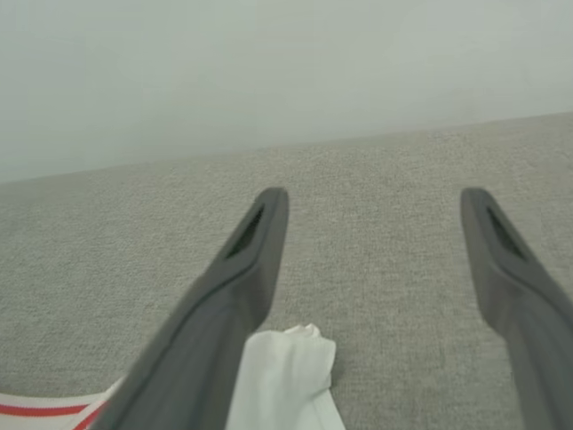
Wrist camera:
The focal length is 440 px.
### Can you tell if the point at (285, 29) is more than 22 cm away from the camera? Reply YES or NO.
YES

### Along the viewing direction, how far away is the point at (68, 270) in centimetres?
31.1 cm

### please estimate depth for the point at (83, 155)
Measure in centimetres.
66.6 cm

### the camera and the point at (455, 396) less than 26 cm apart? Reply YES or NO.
YES

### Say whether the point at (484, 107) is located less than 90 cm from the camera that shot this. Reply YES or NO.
YES

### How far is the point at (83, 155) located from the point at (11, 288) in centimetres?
39.5 cm

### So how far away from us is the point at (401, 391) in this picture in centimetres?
17.7 cm

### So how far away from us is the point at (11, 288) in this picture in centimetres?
31.0 cm

